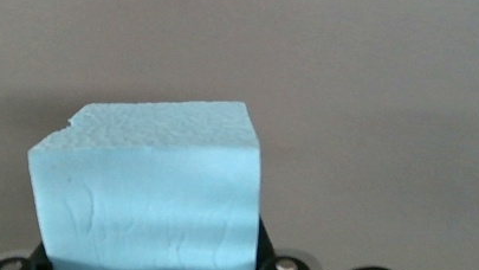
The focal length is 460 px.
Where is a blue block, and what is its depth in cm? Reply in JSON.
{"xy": [147, 187], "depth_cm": 11.5}
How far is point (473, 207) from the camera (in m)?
0.367
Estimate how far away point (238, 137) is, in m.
0.121
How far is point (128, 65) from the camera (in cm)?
36.8
